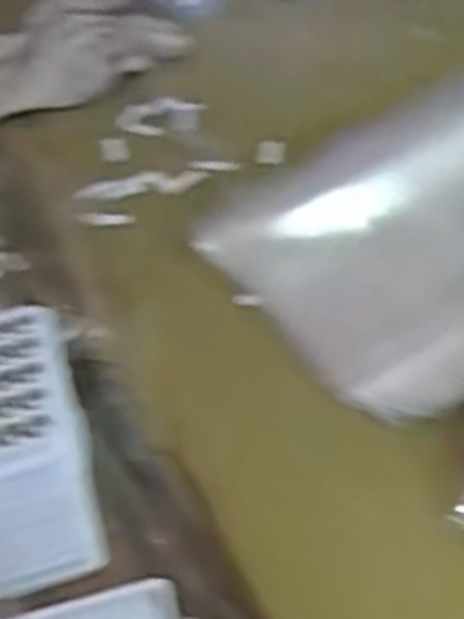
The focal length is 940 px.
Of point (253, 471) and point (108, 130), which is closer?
point (253, 471)

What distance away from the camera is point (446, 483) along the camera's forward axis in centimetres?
40.8

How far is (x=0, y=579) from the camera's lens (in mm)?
443

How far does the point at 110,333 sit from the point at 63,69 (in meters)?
0.231

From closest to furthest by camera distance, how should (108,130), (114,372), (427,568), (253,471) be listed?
(427,568) < (253,471) < (114,372) < (108,130)

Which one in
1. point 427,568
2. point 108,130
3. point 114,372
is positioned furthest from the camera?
point 108,130

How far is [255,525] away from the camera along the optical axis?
1.352 ft

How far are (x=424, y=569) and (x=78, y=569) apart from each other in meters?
0.165

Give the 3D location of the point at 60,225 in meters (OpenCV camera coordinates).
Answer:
(-0.099, -0.049, 0.566)

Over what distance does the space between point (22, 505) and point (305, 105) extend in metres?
0.338

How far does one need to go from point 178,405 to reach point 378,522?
0.112 m

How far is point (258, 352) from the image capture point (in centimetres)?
47.5

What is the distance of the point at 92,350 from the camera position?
0.497m

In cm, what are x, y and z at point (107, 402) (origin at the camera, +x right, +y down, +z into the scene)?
(-6.3, 4.8, 49.0)

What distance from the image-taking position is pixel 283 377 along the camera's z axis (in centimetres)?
46.3

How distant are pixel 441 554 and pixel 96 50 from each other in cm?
40.9

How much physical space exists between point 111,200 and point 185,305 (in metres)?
0.110

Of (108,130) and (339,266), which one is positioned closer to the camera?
(339,266)

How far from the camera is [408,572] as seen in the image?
387mm

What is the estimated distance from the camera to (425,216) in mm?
535

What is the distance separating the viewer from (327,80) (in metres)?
0.657

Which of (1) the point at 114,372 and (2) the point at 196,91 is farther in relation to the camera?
(2) the point at 196,91

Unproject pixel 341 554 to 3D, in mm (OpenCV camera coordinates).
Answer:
(47, 106, 399)
